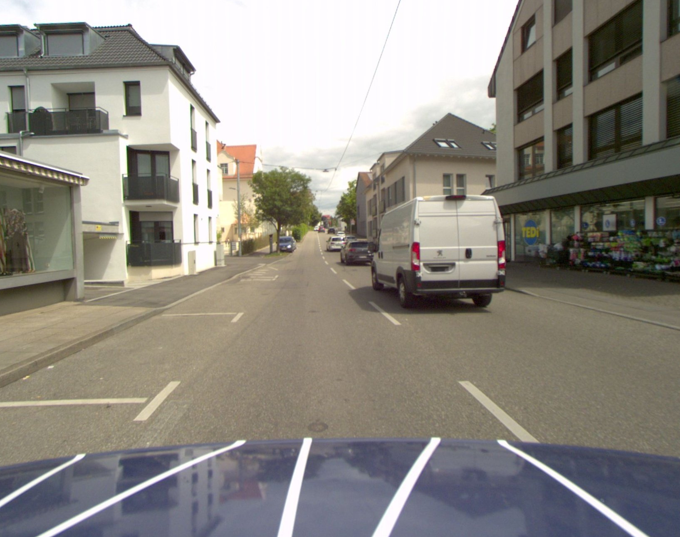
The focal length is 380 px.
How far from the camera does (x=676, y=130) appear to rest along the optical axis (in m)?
11.8

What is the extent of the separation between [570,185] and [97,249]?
63.4 ft

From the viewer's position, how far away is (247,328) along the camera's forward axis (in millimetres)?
7738

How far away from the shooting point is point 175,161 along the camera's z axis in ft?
57.4

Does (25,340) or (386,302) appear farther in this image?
(386,302)

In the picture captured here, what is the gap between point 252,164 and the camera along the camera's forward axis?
224 feet

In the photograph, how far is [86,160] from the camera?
50.4 ft

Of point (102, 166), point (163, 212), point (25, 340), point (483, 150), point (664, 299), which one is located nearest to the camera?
point (25, 340)

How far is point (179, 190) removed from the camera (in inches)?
693

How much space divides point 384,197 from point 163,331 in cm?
3836

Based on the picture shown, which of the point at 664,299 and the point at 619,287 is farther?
the point at 619,287

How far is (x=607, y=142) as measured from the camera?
57.0ft

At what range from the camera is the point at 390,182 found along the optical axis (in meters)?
38.1

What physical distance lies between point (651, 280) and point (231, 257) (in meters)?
28.3

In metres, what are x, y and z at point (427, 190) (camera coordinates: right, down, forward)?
(6.86, -6.33, 30.97)

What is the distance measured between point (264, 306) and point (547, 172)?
1448cm

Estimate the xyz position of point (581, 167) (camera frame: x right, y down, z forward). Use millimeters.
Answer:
(8717, -3720, 14519)

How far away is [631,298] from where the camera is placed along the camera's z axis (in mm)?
10489

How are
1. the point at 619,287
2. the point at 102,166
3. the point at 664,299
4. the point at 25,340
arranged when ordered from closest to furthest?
the point at 25,340
the point at 664,299
the point at 619,287
the point at 102,166

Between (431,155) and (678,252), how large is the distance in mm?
21482

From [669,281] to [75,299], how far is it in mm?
16176

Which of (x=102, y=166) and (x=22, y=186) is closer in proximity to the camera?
(x=22, y=186)

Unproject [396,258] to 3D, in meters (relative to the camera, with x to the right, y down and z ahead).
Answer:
(1.30, -0.26, 9.32)
